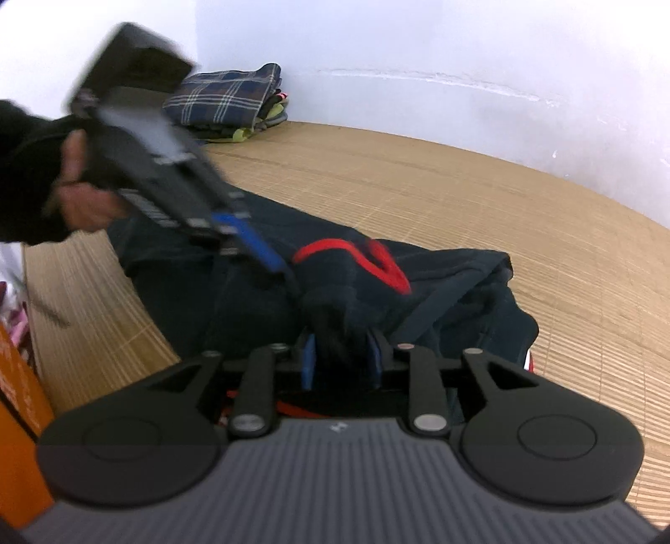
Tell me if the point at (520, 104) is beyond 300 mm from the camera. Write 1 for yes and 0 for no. 1
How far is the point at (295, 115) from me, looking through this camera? 843 mm.
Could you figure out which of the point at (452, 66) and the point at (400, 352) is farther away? The point at (452, 66).
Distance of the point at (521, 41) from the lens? 421 mm.
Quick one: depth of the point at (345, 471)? 46 mm.
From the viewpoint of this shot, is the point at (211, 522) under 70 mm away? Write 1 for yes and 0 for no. 1
